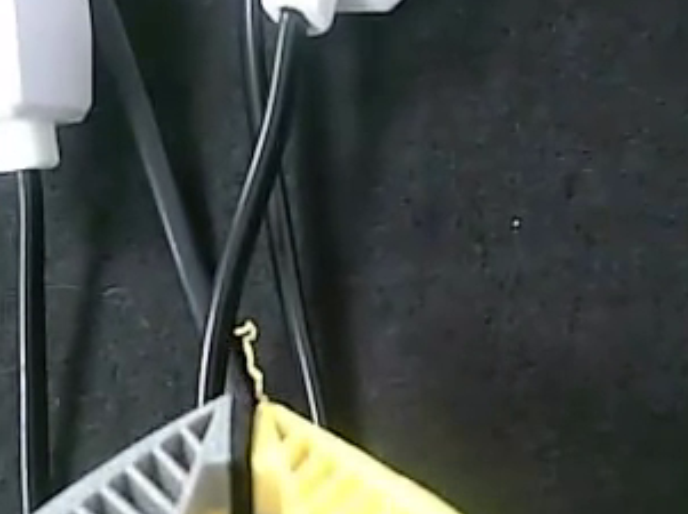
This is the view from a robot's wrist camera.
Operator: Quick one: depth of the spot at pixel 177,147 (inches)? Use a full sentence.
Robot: Along the camera's viewing axis, the spot at pixel 177,147 is 6.6 in out.
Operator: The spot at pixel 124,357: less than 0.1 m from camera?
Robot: No.
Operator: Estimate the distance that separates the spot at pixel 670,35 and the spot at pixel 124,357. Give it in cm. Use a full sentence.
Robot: The 3D distance between the spot at pixel 670,35 and the spot at pixel 124,357 comes to 9.5 cm.
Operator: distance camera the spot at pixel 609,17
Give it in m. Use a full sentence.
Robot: Along the camera's viewing axis, the spot at pixel 609,17 is 0.155 m out.
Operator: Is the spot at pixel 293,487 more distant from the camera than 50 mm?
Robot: Yes.
